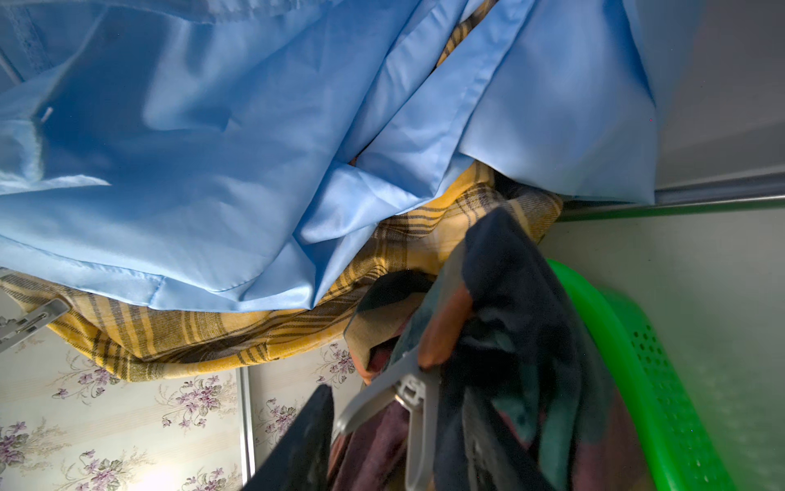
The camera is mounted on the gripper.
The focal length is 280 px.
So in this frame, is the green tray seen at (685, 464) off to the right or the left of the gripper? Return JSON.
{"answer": "right"}

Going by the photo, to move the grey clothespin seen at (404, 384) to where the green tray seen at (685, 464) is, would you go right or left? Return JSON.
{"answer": "right"}

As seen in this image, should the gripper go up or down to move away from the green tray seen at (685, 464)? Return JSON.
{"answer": "up"}

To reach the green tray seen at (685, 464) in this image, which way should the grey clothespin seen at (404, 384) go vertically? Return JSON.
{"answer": "down"}

